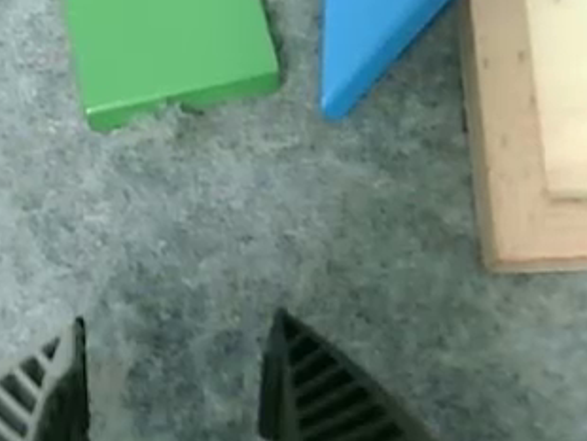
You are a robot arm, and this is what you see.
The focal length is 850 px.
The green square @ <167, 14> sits 15.4 cm from the camera.
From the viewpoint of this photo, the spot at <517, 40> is 15.6 cm away.
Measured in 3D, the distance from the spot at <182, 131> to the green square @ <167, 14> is 2.1 cm.
